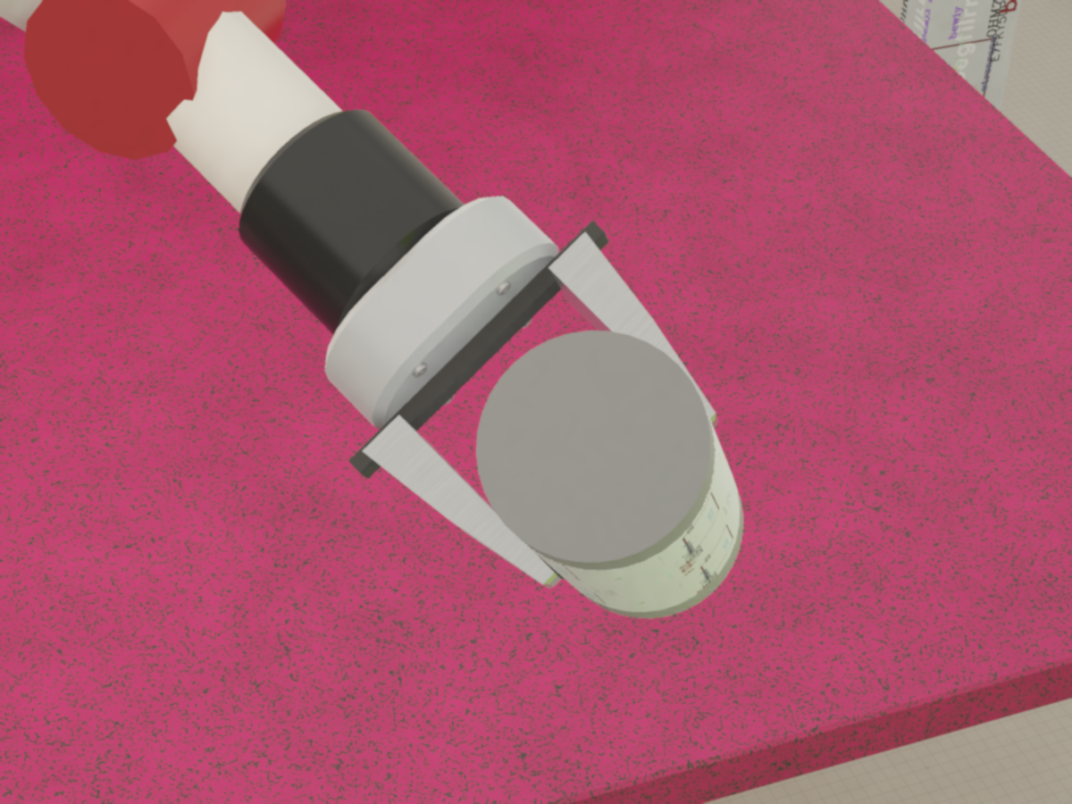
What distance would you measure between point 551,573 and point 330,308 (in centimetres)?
10.2

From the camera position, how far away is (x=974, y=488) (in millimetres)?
1130

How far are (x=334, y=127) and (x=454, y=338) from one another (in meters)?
0.074

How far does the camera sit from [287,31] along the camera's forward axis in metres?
1.499

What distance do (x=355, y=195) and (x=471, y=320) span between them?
0.165ft

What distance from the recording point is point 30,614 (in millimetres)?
1033

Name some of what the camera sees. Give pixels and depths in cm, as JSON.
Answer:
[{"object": "bottle", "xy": [612, 473], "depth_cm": 53.8}]

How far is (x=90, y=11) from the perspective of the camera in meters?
0.649

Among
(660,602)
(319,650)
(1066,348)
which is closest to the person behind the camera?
(660,602)

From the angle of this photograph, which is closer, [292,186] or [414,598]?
[292,186]

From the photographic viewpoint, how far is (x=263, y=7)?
0.688 meters

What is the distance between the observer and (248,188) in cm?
64.7

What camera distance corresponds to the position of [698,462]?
535 mm

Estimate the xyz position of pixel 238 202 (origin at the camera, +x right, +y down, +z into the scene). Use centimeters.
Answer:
(-9.1, -6.1, 65.9)

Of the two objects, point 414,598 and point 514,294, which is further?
point 414,598

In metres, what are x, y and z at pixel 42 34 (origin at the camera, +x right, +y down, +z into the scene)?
(-0.151, -0.113, 0.661)

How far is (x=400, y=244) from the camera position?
62.8 centimetres

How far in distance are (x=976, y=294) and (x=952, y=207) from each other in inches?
3.72
